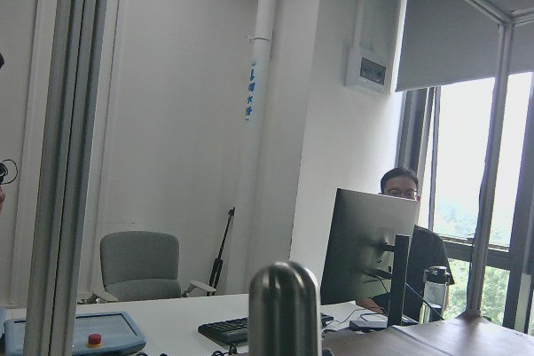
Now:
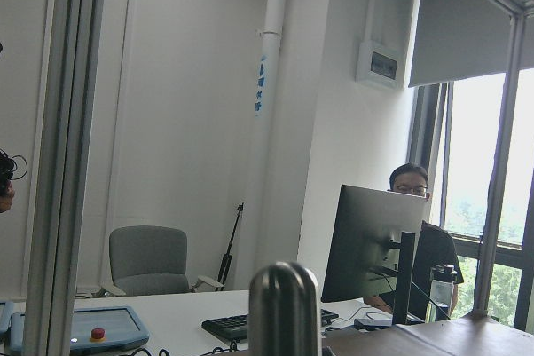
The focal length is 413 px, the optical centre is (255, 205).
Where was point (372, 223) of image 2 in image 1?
[366, 225]
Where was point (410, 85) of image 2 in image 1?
[397, 90]
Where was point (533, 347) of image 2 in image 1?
[526, 346]
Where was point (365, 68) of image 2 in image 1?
[355, 74]
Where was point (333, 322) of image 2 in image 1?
[329, 325]
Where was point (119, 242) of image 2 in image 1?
[110, 248]
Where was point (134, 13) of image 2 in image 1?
[124, 18]
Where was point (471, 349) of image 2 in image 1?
[467, 348]
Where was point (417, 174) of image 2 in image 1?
[407, 178]
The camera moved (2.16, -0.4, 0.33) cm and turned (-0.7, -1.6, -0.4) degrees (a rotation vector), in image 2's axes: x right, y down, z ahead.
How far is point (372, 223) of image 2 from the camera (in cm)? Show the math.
Same point in image 1: (366, 225)
Lens distortion: small
With the camera's turn undone = (366, 225) rotated by (0.7, 1.6, 0.4) degrees = (378, 221)
Parallax in x = 378 - 372 = 6 px, too small to triangulate
Depth ≈ 118.8 cm
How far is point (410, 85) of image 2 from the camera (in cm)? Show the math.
Same point in image 1: (397, 90)
Lens distortion: small
With the camera's turn undone = (397, 90) rotated by (0.7, 1.6, 0.4) degrees = (411, 84)
Parallax in x = 411 - 410 = 1 px, too small to triangulate
Depth ≈ 290.5 cm
